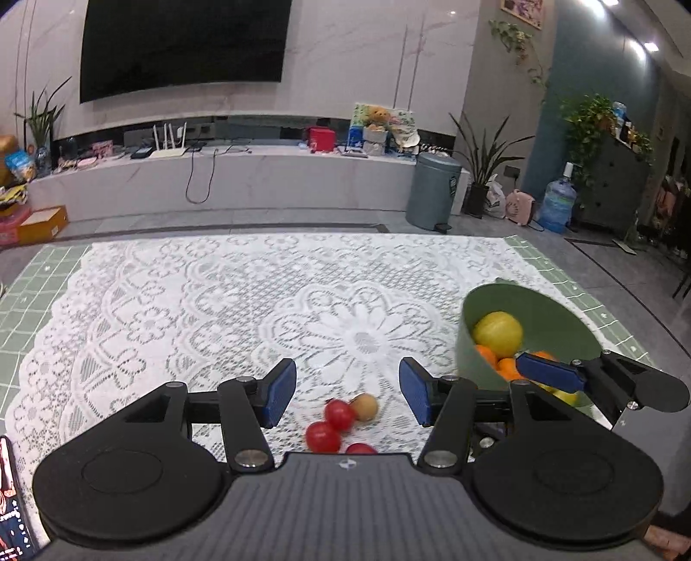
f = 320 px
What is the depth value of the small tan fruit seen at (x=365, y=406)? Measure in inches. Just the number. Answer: 11.1
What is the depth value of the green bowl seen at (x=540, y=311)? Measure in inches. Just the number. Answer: 14.7
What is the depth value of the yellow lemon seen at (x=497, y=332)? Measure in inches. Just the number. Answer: 13.4
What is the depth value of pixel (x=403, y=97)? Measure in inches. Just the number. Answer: 68.1
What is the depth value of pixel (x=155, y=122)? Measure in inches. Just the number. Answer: 56.5
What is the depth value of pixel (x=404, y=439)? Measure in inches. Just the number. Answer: 10.9
